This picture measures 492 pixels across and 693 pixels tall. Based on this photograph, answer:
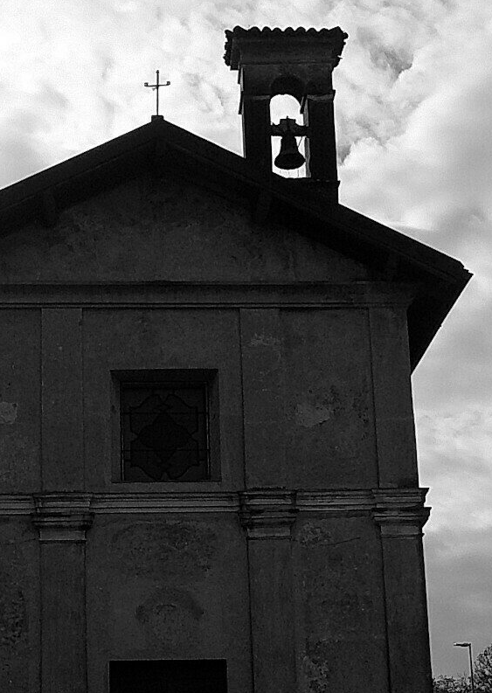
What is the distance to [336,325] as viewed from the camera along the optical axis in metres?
14.9

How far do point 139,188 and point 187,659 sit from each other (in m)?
5.30

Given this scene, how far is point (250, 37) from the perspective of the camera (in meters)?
16.3

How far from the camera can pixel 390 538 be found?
14117 mm

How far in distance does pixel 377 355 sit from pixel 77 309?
3.34 m

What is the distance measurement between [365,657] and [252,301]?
4017 millimetres

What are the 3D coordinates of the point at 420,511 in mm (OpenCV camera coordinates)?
(1845, 1750, 14238)

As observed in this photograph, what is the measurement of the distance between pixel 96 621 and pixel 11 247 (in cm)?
422

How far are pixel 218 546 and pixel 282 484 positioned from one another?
0.96 m

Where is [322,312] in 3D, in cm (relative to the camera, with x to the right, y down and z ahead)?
(84, -38, 1491)

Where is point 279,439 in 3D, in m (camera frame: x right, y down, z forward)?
(0.35, 0.99, 14.29)

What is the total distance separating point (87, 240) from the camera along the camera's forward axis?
14.9 metres

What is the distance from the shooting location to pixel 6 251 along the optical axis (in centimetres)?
1469

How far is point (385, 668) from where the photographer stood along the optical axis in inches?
540

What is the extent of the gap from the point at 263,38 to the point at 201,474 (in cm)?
553

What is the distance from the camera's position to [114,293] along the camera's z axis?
14.6 m

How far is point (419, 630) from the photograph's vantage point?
1388 centimetres

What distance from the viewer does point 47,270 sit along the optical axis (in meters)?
14.7
